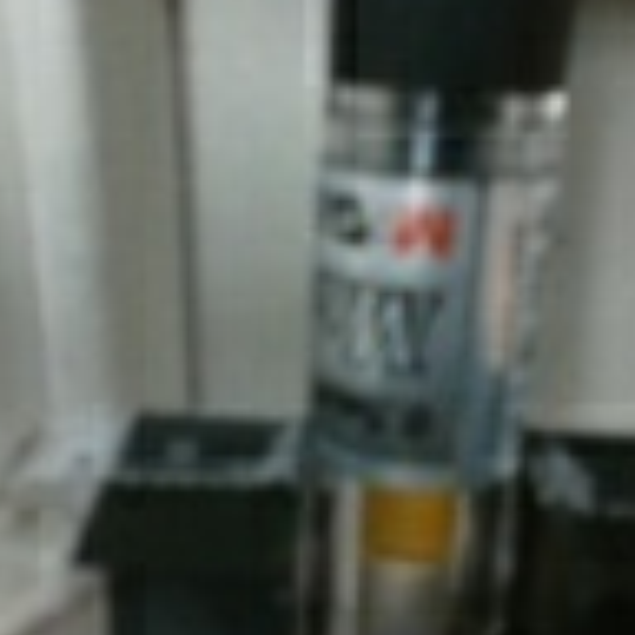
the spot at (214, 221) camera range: 9 cm
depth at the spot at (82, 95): 7 cm
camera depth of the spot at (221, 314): 9 cm
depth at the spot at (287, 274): 9 cm
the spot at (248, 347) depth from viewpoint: 9 cm
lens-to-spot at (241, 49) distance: 8 cm
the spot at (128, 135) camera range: 8 cm
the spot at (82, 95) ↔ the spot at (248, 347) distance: 3 cm
